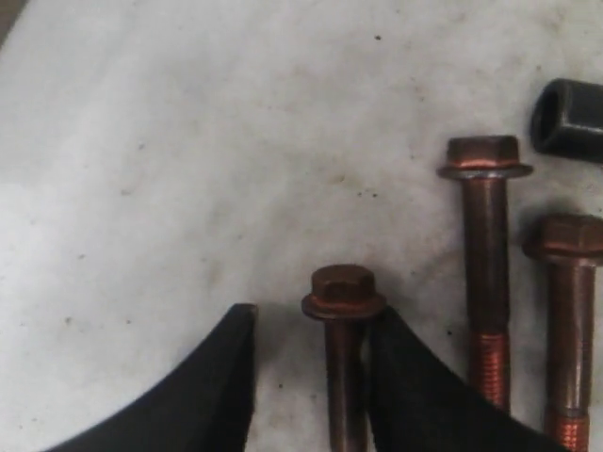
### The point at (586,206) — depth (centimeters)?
11.7 centimeters

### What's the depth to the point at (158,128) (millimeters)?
125 millimeters

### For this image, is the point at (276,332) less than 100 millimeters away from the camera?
no

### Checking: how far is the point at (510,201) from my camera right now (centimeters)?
11.8 centimeters

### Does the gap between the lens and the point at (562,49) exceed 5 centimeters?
yes

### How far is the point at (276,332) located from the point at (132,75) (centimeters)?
7.9 centimeters

